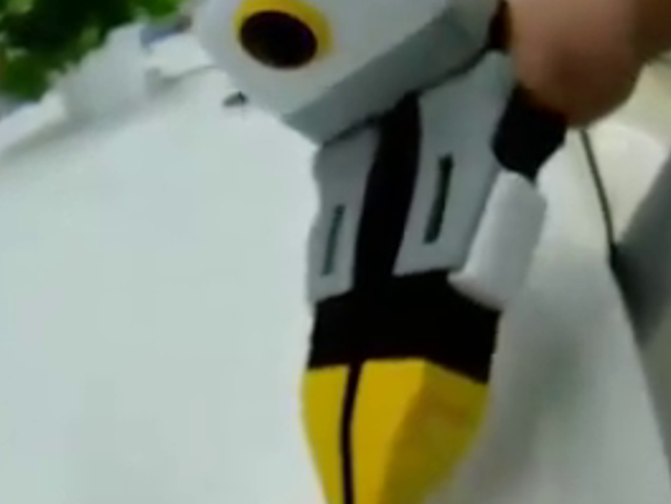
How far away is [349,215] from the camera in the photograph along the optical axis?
167 millimetres

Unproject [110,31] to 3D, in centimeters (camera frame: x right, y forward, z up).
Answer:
(-32.4, 69.1, 32.7)

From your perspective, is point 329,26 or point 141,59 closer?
point 329,26

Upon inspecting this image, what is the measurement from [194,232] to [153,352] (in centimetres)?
11.6

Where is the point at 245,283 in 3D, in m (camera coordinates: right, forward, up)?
(-0.046, 0.275, -0.016)

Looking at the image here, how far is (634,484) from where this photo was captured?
141 millimetres

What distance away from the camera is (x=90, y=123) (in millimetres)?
747

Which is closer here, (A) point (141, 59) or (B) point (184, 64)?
(A) point (141, 59)

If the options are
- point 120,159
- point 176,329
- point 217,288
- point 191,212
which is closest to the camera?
point 176,329

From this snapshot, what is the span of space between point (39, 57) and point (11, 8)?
8.9cm

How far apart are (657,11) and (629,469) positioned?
0.575 feet

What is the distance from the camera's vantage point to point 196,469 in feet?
0.574

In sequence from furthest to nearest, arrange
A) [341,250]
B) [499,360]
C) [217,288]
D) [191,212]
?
1. [191,212]
2. [217,288]
3. [499,360]
4. [341,250]

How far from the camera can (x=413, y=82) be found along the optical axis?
0.153 m

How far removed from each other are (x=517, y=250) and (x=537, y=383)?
0.278ft

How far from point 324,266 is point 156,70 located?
905mm

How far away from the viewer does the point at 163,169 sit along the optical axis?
46.1cm

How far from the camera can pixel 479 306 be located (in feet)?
0.411

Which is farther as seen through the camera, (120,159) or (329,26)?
(120,159)

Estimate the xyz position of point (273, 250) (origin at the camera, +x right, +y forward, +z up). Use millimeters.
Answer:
(-34, 299, 1)

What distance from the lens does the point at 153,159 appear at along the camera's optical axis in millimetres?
496

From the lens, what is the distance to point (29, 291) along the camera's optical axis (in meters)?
0.315

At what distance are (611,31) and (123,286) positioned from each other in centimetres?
27.2
